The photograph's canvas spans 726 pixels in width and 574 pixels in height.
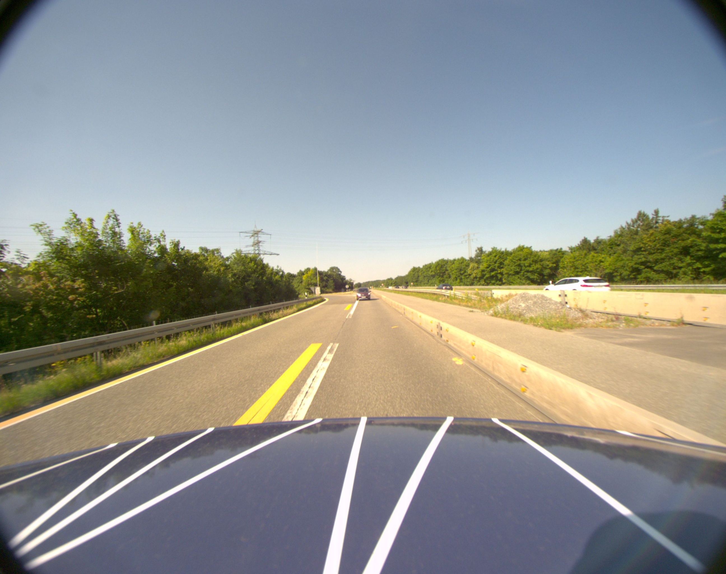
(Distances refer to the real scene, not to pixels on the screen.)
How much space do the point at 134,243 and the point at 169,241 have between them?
2639mm

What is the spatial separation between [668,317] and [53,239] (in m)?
20.6

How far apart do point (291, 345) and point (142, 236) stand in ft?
34.3

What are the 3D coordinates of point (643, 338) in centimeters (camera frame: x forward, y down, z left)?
(659, 125, -721)

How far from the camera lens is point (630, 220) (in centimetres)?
4067

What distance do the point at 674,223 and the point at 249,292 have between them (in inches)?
1567

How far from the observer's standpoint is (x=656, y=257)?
24.0 m

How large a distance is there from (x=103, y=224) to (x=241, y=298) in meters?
10.3

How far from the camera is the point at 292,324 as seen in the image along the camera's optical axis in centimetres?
1229

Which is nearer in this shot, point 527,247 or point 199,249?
point 199,249

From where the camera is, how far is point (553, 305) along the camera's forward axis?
10.3m

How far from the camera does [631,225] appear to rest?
4066 centimetres

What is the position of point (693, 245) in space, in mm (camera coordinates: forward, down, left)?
(20746, -3611, -26822)

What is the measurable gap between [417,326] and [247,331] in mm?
6992

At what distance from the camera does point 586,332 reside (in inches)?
299

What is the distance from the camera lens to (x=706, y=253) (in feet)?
67.5

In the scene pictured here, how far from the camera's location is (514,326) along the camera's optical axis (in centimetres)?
928

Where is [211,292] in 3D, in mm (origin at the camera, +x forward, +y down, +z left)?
(16949, 198, 10184)

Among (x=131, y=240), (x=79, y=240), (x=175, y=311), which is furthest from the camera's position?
(x=175, y=311)

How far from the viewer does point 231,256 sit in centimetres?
2308

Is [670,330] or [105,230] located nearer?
[670,330]

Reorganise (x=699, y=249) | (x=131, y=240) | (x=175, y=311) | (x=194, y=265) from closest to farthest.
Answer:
(x=131, y=240)
(x=175, y=311)
(x=194, y=265)
(x=699, y=249)

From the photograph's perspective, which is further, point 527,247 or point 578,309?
point 527,247
